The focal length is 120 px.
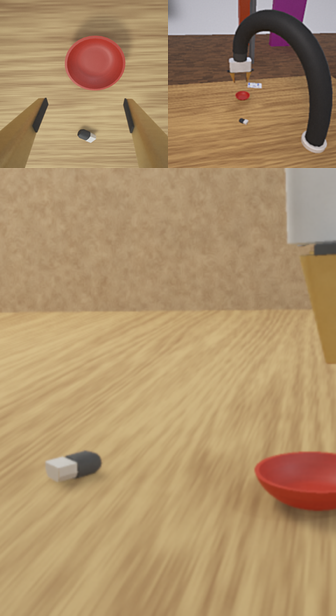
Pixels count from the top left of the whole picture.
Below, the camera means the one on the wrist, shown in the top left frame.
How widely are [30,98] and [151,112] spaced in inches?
9.11

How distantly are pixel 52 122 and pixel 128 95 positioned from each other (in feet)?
0.550

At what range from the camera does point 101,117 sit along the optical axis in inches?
9.98

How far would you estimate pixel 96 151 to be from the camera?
334mm

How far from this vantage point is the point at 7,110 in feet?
0.837

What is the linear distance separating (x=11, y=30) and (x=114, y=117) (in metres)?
0.224

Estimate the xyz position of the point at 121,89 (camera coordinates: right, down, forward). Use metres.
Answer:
(0.065, 0.011, 0.210)

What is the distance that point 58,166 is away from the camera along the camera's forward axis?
39.6cm

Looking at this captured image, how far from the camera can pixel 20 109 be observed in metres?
0.251

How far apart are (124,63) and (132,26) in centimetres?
4.6

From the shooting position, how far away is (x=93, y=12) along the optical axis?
146 mm

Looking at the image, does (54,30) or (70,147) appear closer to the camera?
(54,30)

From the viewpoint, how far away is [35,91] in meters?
0.223

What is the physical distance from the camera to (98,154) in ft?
1.126

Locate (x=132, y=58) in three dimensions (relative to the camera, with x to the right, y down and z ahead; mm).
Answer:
(70, -37, 175)

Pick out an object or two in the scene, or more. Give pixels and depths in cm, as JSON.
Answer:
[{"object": "bowl", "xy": [95, 63], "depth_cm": 17.9}, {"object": "plug", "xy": [86, 135], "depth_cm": 26.8}]

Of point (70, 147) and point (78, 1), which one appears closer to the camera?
point (78, 1)
